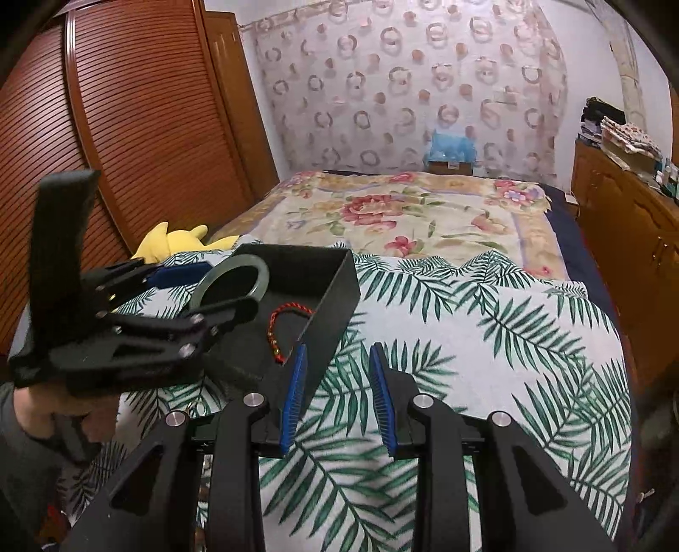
For the point at column 471, row 108 versus the point at column 299, row 456, closer to the camera is the point at column 299, row 456.
The Euclidean distance from the point at column 366, row 223 to the point at column 471, row 108 measures 1327 mm.
Seen from the camera, the point at column 154, row 391 lies at a depth of 209 mm.
A string stretched from the point at column 224, row 144 to the point at column 299, row 456 would measure 1342 mm.
The additional distance from the camera to the point at column 393, row 206, beyond the point at column 131, row 319, is 898 mm.
Relative to the camera, the point at column 366, row 223 sits at a depth of 943 mm.
The camera is separated from the point at column 224, row 144 by 1068 mm.
